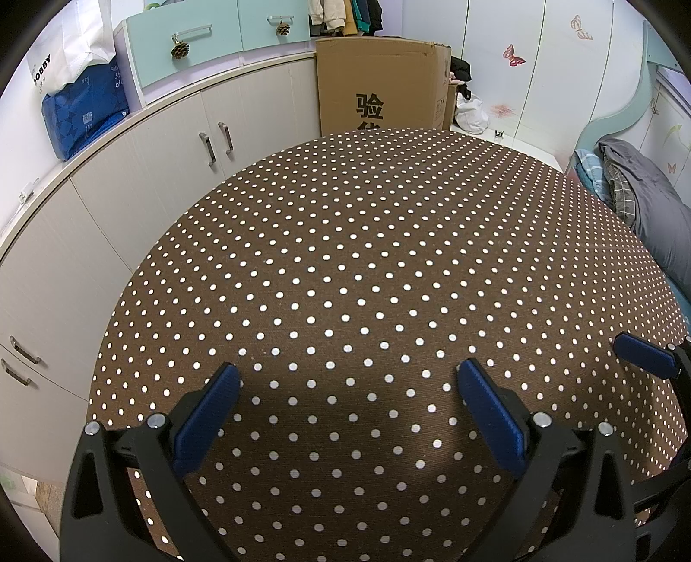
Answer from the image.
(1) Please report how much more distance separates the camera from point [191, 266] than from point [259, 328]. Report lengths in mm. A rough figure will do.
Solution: 25 millimetres.
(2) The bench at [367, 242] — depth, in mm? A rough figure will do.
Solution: 157 millimetres.
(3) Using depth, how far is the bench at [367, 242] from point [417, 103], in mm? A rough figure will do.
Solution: 832 millimetres.
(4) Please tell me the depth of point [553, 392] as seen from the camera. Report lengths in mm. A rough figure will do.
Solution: 94 millimetres.
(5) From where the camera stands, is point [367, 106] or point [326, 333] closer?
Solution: Point [326, 333].
